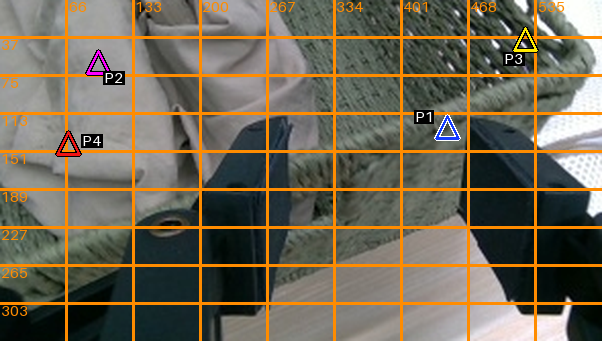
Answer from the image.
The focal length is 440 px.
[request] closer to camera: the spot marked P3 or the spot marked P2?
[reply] The spot marked P3
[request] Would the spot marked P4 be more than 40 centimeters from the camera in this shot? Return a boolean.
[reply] False
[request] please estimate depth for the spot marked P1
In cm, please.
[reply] About 13.0 centimeters
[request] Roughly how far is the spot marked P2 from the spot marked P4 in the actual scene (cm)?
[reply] About 3.6 centimeters
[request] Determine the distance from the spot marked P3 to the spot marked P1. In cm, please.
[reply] About 6.0 centimeters
